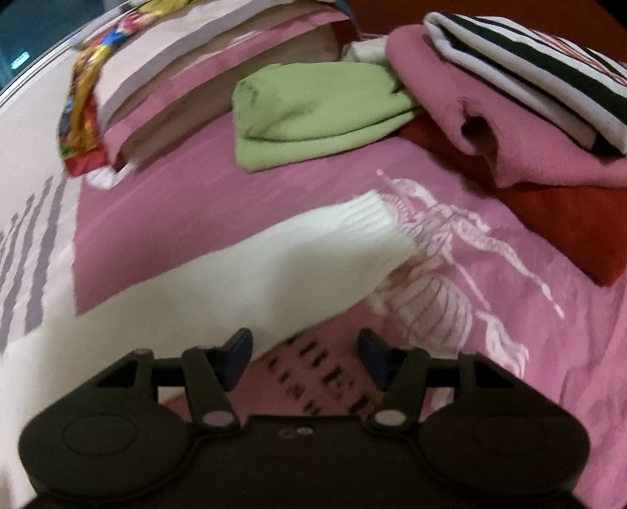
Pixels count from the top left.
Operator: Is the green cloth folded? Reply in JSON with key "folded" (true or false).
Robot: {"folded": true}
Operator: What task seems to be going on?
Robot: The gripper seems to be folding and stacking clothes on a bed.
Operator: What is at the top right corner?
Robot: It is a striped cloth in black and white, lying on top of a pile of fabric.
Operator: Find the real distance, not the image one, between pixel (x=273, y=473) and pixel (x=475, y=266). Answer in cm. A rough figure will do. Digits only.
Robot: 16
Operator: what's the real distance the green garment at (x=314, y=114) to the pink cover at (x=196, y=204)
Answer in cm. A rough figure will do. Digits only.
Robot: 14
